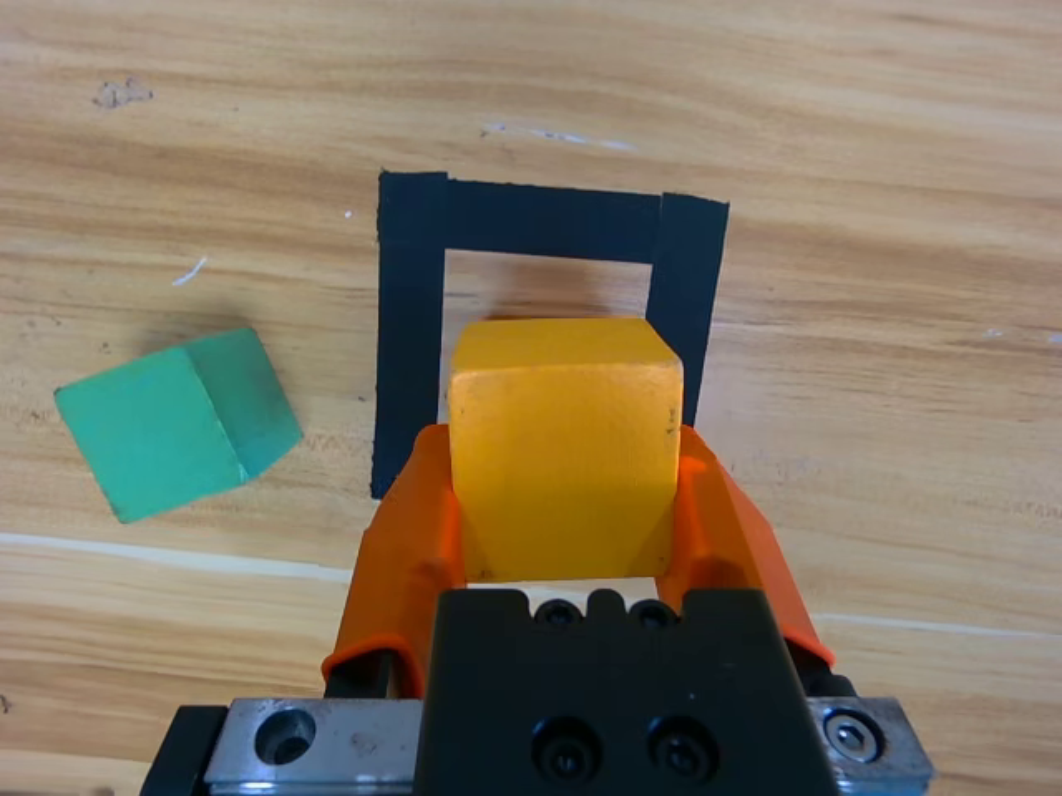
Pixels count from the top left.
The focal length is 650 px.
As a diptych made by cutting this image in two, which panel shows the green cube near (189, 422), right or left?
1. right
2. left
2
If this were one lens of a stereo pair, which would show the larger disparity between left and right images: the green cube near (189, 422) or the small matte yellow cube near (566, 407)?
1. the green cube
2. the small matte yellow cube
2
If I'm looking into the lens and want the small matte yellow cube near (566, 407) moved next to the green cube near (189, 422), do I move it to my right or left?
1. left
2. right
2
